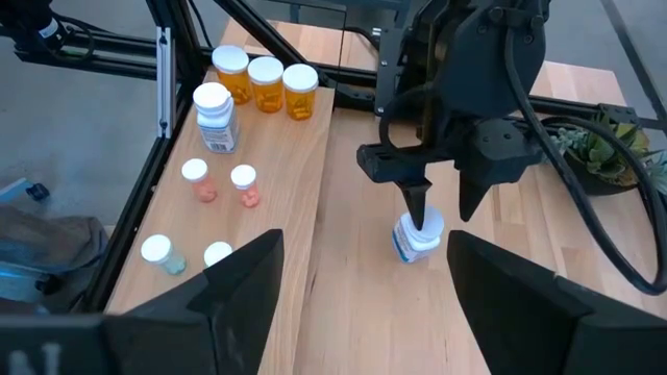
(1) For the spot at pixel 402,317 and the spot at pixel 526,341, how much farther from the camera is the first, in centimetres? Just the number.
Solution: 33.7
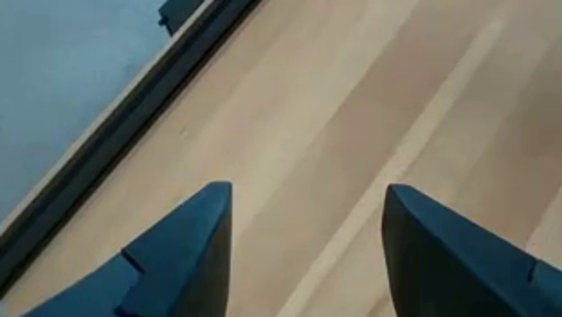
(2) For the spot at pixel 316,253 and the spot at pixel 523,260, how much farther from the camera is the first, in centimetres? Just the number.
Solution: 28.8
